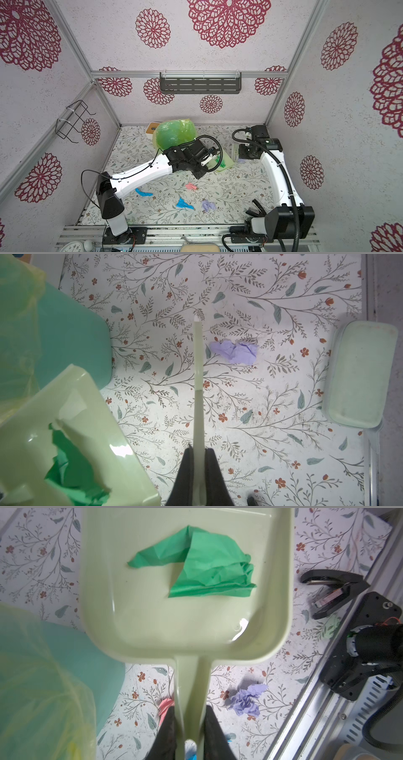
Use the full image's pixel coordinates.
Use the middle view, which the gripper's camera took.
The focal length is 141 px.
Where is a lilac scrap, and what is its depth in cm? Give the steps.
Position in the image: (235, 352)
Endpoints: (209, 348), (256, 356)
Size in pixels = √((256 - 209)² + (356 - 348)²) = 48 px
True size ≈ 9.6 cm
Depth = focal length · true size / size in pixels = 141 · 9.6 / 48 = 28.2 cm
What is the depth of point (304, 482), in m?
0.274
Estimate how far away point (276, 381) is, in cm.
29.0
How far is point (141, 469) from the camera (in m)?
0.123
